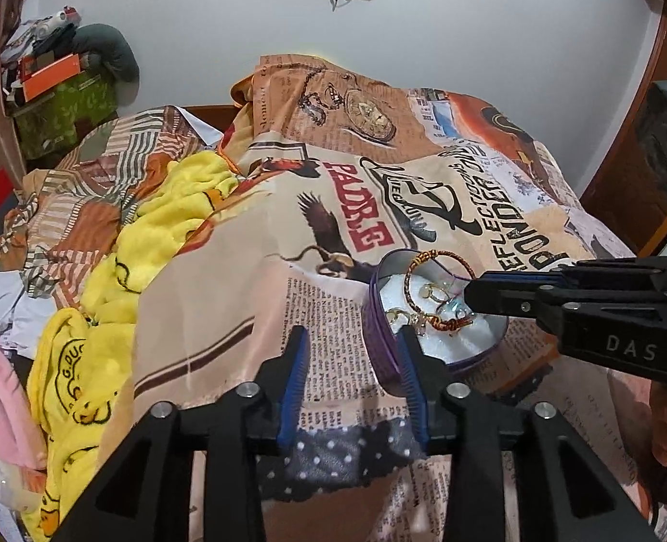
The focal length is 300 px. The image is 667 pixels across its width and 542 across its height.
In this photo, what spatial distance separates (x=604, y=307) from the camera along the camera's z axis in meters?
0.071

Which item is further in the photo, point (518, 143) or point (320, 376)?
point (518, 143)

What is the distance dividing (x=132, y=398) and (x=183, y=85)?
1489 mm

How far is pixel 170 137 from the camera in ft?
2.273

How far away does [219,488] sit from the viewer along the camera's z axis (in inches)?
1.83

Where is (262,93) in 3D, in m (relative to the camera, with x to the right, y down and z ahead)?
(-0.135, -0.320, 0.459)

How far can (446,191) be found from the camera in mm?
299

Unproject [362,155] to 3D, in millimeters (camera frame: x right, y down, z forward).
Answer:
(47, -195, 473)

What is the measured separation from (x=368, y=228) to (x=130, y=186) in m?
0.650

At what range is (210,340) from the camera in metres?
0.187

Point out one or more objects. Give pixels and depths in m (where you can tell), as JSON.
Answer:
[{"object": "newspaper-print bedsheet", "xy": [450, 191], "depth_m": 0.301}, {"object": "heart-shaped tin", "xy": [388, 337]}, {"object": "white wall", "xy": [450, 22], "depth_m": 0.933}]

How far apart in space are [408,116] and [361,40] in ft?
2.610

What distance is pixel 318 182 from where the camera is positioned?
0.273 metres

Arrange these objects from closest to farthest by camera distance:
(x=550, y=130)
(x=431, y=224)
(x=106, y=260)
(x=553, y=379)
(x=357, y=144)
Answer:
(x=553, y=379)
(x=431, y=224)
(x=106, y=260)
(x=357, y=144)
(x=550, y=130)

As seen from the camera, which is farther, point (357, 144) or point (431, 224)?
point (357, 144)

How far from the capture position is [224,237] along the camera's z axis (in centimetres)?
22.7

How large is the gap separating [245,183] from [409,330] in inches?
8.63

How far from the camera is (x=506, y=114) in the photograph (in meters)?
1.309
